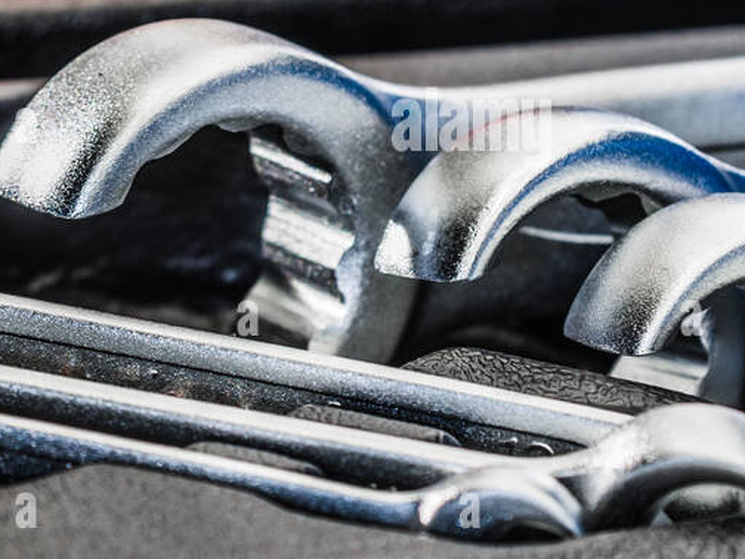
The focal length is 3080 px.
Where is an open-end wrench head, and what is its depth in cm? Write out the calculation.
Pixel: (232, 96)
Endpoints: (48, 80), (389, 207)
Size in pixels = √((389 − 48)² + (207 − 80)²) = 364 px
Actual size ≈ 4.0 cm
Distance from the camera = focal length × actual size / size in pixels = 3080 × 4.0 / 364 = 33.8 cm
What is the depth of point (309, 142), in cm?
34.5
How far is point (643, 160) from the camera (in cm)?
34.4
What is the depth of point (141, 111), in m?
0.328
